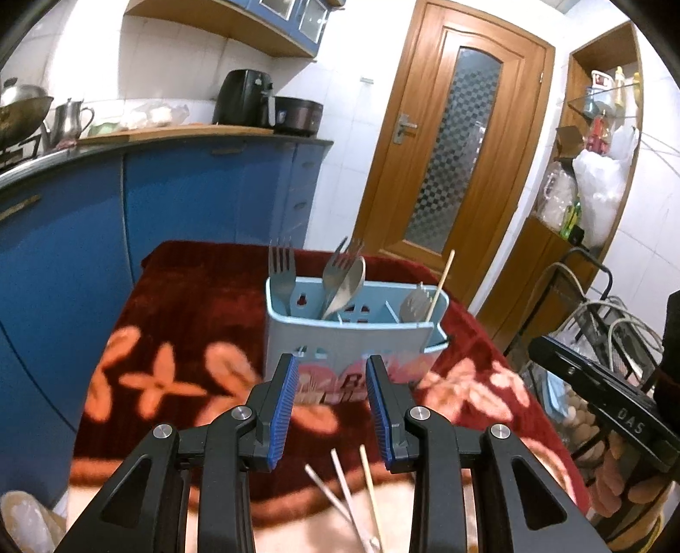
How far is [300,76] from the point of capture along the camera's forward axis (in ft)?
4.25

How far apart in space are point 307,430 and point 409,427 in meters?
0.18

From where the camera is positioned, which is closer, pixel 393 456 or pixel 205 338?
pixel 393 456

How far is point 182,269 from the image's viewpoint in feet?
1.24

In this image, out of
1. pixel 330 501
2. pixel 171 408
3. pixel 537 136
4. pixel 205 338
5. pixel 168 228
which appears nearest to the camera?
pixel 330 501

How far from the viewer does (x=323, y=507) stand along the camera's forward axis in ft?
0.51

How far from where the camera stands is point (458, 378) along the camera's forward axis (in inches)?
12.93

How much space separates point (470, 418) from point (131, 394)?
0.38 meters

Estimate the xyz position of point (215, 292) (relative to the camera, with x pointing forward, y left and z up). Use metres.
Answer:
(0.353, 0.177, -0.021)

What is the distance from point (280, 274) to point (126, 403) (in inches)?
7.99

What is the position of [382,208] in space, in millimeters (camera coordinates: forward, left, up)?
(1536, -248, 399)

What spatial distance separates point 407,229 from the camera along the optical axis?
1.55 metres

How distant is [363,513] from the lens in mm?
155

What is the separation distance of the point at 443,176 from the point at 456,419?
1.39m

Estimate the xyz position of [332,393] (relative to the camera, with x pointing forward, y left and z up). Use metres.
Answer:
(0.246, 0.007, -0.114)

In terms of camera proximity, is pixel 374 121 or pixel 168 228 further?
pixel 374 121

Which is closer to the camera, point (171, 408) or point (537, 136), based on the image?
point (171, 408)

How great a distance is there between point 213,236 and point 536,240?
1.36 meters

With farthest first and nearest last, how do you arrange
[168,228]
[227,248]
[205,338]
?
[168,228] → [227,248] → [205,338]

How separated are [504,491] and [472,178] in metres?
1.56

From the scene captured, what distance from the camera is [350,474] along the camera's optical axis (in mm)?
186

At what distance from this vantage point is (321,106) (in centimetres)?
125.5

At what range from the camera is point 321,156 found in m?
1.47
